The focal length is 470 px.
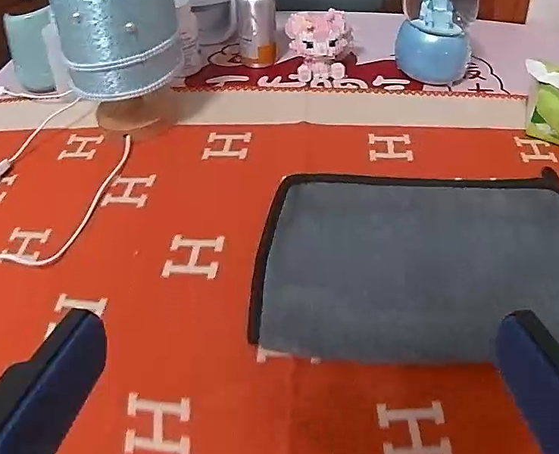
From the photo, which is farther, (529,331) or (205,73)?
(205,73)

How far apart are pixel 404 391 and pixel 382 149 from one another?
0.863ft

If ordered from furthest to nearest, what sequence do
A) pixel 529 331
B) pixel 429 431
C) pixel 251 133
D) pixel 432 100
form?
pixel 432 100 → pixel 251 133 → pixel 429 431 → pixel 529 331

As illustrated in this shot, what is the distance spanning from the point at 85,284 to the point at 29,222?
11.3 centimetres

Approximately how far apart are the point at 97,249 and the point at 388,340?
0.862ft

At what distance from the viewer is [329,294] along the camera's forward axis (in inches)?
13.53

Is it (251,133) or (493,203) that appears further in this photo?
(251,133)

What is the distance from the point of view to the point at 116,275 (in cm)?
38.4

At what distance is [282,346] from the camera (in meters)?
0.319

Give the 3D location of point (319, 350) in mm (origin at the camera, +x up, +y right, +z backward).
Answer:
(-87, 27, -319)

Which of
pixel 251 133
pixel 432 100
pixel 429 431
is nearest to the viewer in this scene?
pixel 429 431

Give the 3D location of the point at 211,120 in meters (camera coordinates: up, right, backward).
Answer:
(0.121, -0.079, -0.524)

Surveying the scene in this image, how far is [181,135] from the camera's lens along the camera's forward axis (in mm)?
509

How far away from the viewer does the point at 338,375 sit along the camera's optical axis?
0.319m

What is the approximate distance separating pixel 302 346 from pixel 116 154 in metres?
0.307

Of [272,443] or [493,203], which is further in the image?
[493,203]

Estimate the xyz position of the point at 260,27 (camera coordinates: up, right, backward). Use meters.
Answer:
(0.256, -0.025, -0.564)

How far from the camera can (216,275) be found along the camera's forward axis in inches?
14.99

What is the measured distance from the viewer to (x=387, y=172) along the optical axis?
1.489 feet

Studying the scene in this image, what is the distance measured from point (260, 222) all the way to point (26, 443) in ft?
1.144

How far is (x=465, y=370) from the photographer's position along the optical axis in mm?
313

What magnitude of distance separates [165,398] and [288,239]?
0.161 m

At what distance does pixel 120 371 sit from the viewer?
32.5 cm
